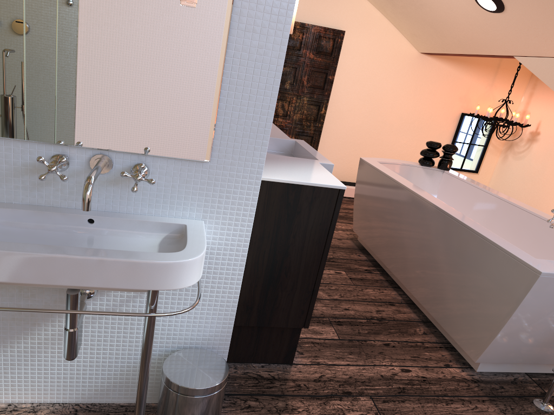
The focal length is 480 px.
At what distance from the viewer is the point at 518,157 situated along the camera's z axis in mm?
5237

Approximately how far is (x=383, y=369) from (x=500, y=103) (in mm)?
4137

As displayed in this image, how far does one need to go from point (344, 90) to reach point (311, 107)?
1.32 feet

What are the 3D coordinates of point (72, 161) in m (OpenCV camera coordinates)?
(-0.58, -0.19, 1.36)

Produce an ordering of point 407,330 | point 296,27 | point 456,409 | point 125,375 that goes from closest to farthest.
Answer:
point 125,375 → point 456,409 → point 407,330 → point 296,27

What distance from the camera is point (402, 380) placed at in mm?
2194

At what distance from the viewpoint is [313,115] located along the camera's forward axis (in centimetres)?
488

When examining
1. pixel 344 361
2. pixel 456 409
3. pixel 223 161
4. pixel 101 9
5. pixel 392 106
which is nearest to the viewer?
pixel 101 9

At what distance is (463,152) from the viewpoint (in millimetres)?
5415

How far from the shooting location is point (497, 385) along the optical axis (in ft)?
7.46

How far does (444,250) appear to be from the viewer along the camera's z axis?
2.52 meters

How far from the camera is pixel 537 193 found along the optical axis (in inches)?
193

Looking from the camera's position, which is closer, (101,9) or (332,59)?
(101,9)

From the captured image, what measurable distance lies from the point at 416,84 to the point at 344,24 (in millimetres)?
992

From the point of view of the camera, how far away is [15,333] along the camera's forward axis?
1563 millimetres

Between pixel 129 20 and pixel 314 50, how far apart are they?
3699 millimetres

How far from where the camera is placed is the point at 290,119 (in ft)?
16.0

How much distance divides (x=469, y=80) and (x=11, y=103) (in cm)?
489

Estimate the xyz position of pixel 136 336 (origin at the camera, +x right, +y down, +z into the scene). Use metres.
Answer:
(-0.49, 0.38, 1.65)

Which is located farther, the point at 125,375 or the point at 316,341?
the point at 316,341

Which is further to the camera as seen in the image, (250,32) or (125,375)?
(125,375)

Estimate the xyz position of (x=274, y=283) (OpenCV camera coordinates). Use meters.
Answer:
(-0.01, 0.23, 1.94)

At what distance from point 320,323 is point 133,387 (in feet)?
3.60
